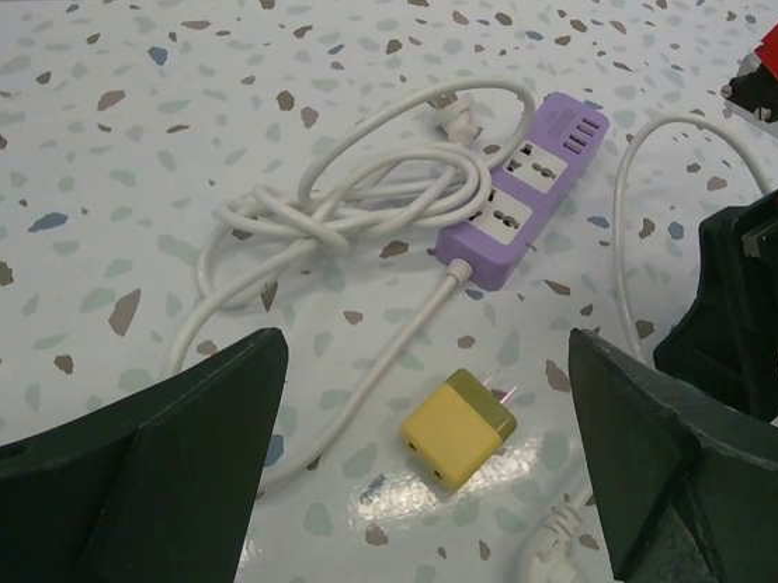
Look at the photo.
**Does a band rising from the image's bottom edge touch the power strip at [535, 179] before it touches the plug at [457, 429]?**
no

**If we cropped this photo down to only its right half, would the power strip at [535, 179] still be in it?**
yes

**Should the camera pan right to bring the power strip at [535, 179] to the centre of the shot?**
yes

